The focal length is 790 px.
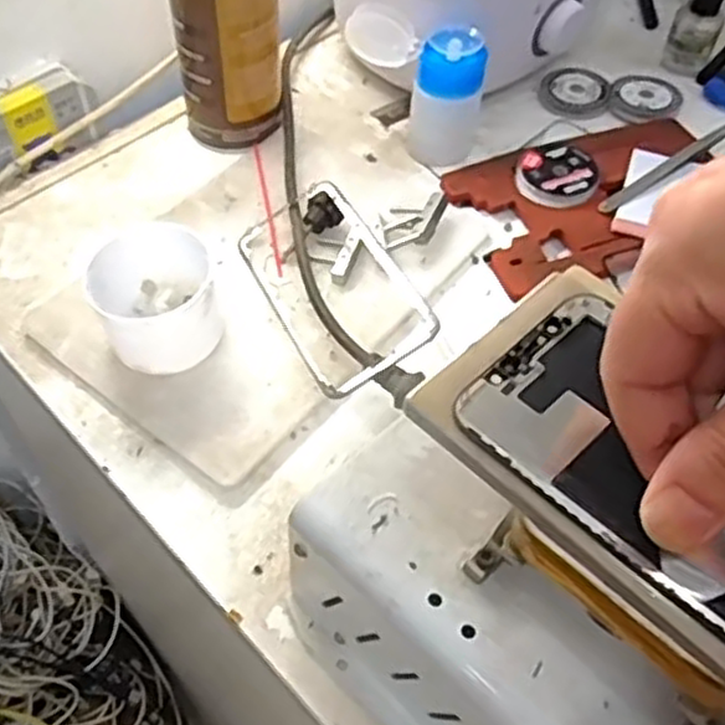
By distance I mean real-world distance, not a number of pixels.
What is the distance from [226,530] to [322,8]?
439 mm

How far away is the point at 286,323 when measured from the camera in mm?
441

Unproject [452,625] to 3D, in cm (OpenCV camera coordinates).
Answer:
(3.0, 9.0, 26.8)

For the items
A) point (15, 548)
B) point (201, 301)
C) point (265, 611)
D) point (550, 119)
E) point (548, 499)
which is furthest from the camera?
point (15, 548)

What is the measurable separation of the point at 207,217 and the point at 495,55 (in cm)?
22.3

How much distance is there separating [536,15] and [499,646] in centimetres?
41.7

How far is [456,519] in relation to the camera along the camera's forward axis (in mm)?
292

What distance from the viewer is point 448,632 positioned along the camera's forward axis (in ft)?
0.875

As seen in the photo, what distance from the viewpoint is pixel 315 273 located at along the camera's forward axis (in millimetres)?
466

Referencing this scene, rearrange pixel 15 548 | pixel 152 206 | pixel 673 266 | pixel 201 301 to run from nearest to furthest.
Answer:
pixel 673 266 < pixel 201 301 < pixel 152 206 < pixel 15 548

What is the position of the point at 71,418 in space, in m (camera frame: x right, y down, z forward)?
(-0.155, 0.030, 0.406)

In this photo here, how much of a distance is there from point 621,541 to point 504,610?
0.227ft

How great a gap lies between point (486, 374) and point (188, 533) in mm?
190

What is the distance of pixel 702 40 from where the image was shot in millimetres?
583

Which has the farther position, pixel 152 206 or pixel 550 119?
pixel 550 119

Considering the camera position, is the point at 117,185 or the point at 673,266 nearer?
the point at 673,266

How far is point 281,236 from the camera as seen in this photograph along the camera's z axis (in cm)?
48.2

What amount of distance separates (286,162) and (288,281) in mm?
98

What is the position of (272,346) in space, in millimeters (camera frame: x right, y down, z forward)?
(-50, -8, 432)

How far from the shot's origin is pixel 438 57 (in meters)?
0.491

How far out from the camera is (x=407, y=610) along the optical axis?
0.889 feet

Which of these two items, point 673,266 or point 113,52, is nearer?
point 673,266

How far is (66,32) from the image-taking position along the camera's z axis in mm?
512
